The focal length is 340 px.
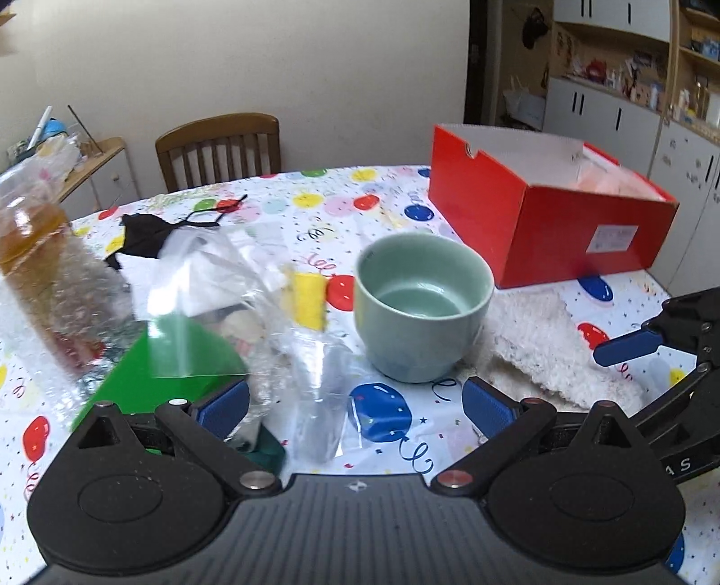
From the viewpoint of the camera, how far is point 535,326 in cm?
26.4

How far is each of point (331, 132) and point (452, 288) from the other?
1.07 m

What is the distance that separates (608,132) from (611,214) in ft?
6.64

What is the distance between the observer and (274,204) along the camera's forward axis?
1.453ft

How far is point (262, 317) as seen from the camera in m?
0.20

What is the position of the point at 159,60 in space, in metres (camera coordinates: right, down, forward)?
(-0.656, -0.799, 0.762)

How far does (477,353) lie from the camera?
234 millimetres

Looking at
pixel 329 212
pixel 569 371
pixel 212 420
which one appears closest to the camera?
pixel 212 420

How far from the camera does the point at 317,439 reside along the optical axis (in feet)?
0.64

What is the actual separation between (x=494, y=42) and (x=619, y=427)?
3.29m

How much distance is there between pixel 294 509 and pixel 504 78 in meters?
3.29

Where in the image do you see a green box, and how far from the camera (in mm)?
(135,388), 154 mm

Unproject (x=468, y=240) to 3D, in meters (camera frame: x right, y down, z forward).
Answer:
(0.126, -0.066, 0.358)

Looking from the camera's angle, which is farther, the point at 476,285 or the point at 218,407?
the point at 476,285

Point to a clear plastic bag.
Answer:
(224, 287)

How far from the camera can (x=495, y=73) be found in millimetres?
2282

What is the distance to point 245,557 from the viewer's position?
0.125 ft

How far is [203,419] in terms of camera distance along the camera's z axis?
0.10 metres

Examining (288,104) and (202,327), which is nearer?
(202,327)
